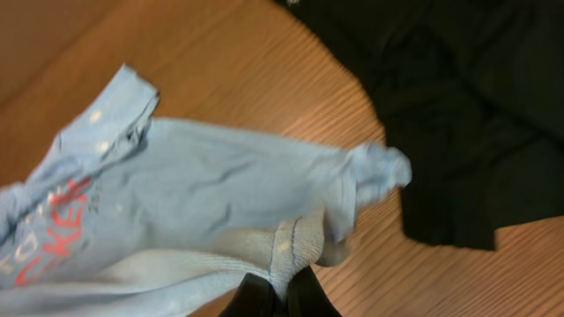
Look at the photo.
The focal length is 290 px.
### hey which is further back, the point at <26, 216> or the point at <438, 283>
That's the point at <26, 216>.

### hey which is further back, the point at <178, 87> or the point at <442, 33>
That's the point at <178, 87>.

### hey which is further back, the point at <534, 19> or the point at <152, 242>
That's the point at <152, 242>.

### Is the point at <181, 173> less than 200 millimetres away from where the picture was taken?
No

